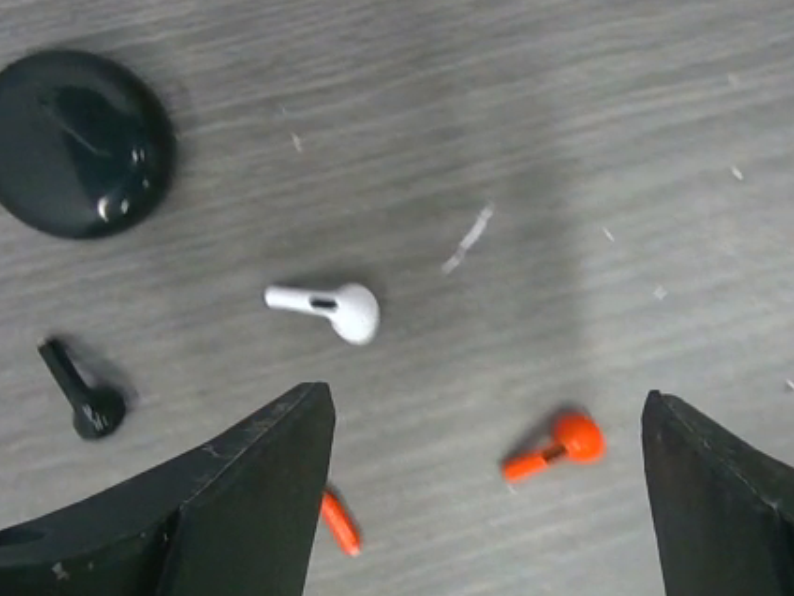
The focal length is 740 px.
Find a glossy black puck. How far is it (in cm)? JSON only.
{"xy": [72, 137], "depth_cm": 18.4}
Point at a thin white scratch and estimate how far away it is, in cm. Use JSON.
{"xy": [476, 231], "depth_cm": 21.7}
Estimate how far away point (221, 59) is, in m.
0.201
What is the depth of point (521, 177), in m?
0.214
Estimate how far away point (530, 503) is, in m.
0.235
